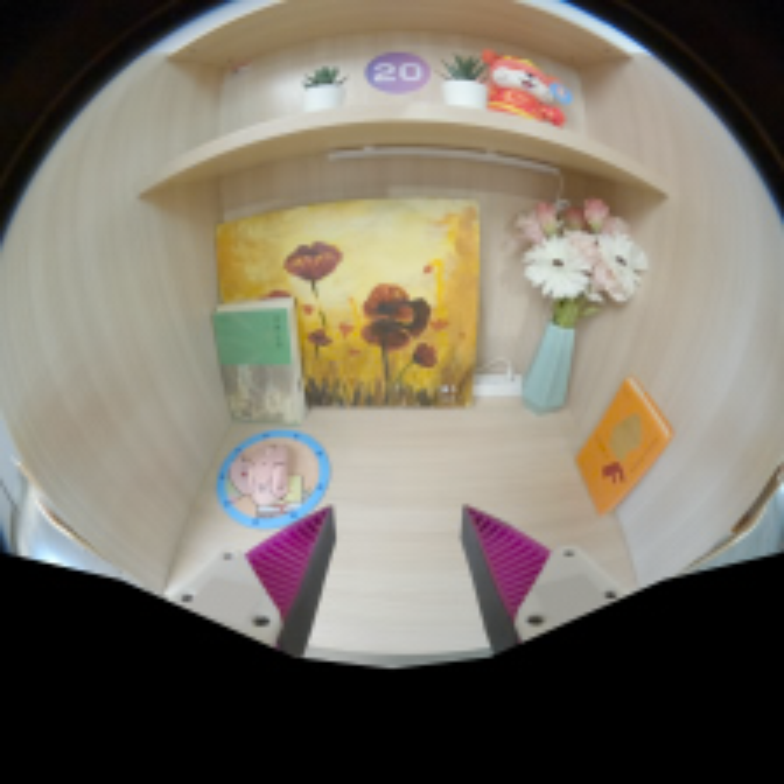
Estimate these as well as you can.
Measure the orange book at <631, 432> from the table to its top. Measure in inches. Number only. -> 7.4
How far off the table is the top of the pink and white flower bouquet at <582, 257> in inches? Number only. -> 16.3
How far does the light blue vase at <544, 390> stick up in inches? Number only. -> 7.5
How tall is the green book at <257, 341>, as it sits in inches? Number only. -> 9.1
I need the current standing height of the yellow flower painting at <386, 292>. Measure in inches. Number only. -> 14.9
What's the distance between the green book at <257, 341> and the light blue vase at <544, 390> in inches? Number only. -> 21.5
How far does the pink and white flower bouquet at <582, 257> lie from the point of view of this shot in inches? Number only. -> 14.1
